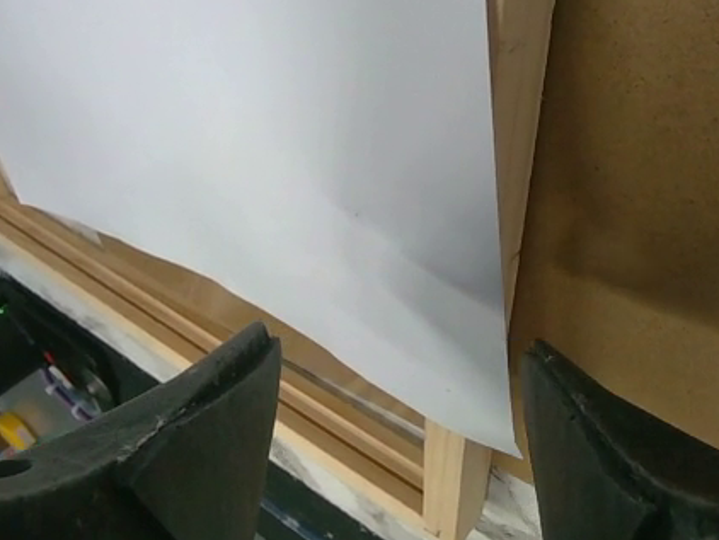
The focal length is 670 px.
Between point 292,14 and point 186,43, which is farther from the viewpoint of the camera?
point 186,43

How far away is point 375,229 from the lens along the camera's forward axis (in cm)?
19.0

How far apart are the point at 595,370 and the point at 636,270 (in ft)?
0.12

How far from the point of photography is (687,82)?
0.376ft

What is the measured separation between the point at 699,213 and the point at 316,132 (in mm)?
101

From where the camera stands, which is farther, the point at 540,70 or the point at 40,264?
the point at 40,264

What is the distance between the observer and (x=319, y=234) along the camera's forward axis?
21.2 cm

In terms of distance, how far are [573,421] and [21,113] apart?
0.984 ft

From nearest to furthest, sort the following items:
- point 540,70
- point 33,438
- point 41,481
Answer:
point 41,481, point 540,70, point 33,438

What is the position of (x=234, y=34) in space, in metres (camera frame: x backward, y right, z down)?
(-0.184, -0.034, -0.064)

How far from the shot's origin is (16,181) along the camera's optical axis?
375 mm

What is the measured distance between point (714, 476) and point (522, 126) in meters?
0.09

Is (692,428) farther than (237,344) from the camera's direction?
Yes

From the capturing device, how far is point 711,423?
0.16m

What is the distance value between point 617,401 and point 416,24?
88mm

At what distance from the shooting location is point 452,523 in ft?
0.76

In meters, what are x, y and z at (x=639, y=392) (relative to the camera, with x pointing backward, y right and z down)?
(-0.166, 0.072, 0.032)

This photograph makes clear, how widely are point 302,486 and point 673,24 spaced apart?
0.33m

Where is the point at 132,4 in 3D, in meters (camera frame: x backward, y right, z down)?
(-0.207, -0.068, -0.080)

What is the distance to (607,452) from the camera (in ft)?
0.27

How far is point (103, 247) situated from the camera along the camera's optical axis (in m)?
0.35

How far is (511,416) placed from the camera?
7.77 inches

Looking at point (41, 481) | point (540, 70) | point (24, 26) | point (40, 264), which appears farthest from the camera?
point (40, 264)
